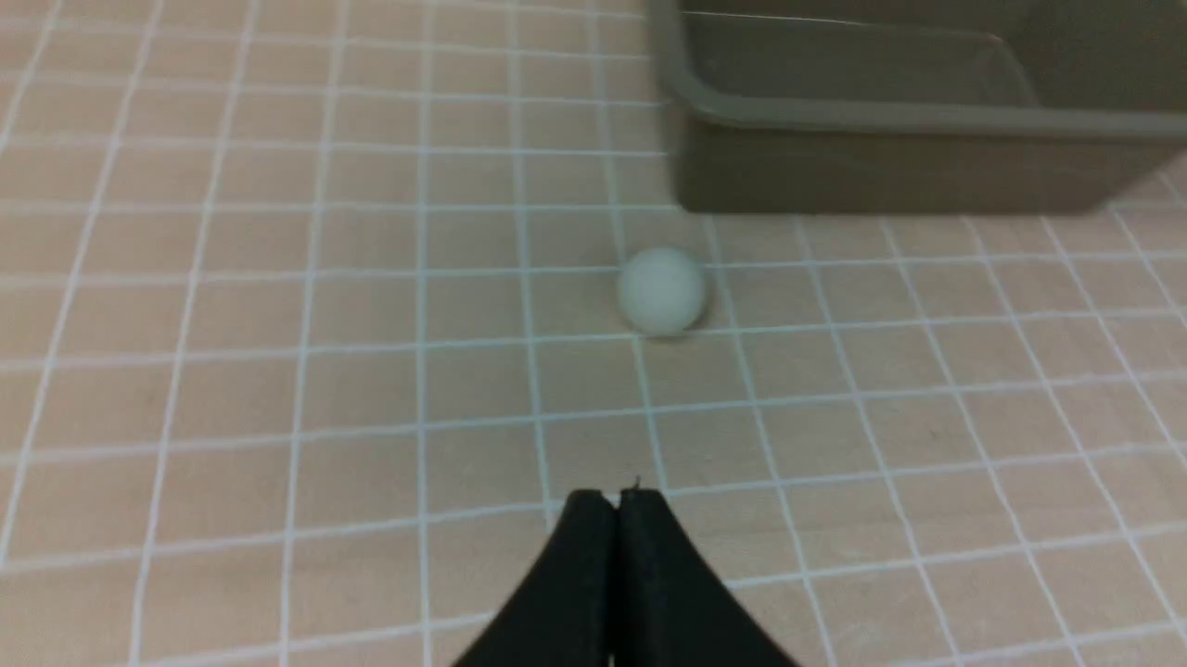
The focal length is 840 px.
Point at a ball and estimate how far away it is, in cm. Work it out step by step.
Pixel: (661, 291)
Opposite edges: (616, 295), (708, 289)
Size in pixels = sqrt((708 - 616)^2 + (295 - 289)^2) = 92 px
Physical size ≈ 4.1 cm
Distance from the camera = focal length * physical size / size in pixels = 840 * 4.1 / 92 = 37.4 cm
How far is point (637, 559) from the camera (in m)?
0.094
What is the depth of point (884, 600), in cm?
32.2
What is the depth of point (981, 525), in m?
0.346
